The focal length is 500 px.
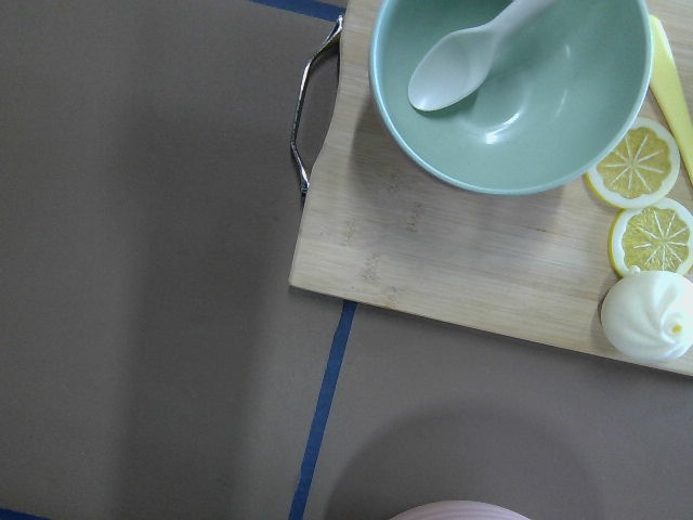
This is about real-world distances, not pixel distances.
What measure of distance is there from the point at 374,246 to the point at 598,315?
0.156 m

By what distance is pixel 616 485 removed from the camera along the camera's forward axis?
35.0 cm

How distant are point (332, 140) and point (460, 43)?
9.4cm

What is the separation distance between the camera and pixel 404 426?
0.346m

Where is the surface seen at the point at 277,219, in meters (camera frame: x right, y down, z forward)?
(-0.047, -0.026, 0.334)

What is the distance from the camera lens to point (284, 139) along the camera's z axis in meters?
0.330

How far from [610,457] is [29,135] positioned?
17.75 inches

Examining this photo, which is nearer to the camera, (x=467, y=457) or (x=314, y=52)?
(x=314, y=52)

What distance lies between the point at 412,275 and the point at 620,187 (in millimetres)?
146

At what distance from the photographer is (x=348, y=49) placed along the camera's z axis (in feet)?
1.023

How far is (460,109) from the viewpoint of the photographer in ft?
0.985

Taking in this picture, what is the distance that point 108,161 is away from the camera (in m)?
0.331

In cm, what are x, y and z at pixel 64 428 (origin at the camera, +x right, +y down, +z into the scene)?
(-19.7, 11.9, 34.8)

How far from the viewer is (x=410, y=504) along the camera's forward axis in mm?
352

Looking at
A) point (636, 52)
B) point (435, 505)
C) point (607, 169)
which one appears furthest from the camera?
point (435, 505)

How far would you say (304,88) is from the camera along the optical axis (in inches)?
12.81

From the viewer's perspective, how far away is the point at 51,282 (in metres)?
0.339

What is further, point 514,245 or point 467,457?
point 467,457

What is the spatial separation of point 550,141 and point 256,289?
204mm

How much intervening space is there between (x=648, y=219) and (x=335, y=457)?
0.263 m

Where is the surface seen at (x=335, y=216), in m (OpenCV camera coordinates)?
(-0.008, -0.027, 0.323)

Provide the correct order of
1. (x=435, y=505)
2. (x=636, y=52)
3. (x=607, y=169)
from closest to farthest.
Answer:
(x=636, y=52)
(x=607, y=169)
(x=435, y=505)
